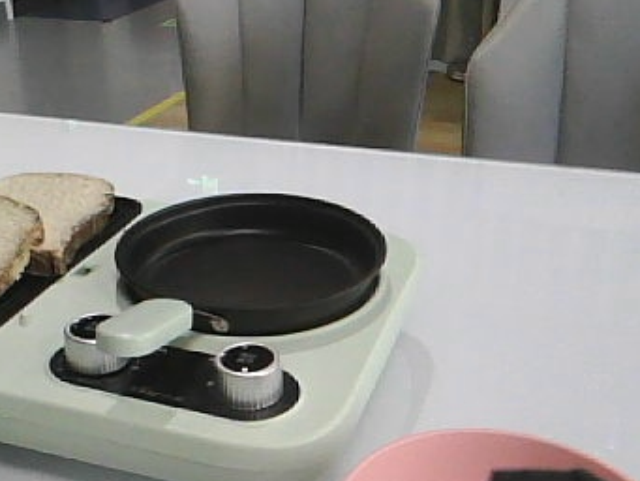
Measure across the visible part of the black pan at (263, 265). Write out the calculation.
True size ≈ 15.7 cm
Opposite edges: (117, 263), (381, 263)
Size in pixels = 381 - 117 = 264 px
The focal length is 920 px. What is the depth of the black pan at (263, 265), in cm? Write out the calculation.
Depth = focal length × true size / size in pixels = 920 × 15.7 / 264 = 54.7 cm
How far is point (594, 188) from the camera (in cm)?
82.8
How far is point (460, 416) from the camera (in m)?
0.53
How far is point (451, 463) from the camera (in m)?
0.41
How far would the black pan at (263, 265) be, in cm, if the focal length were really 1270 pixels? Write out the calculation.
Depth = focal length × true size / size in pixels = 1270 × 15.7 / 264 = 75.5 cm
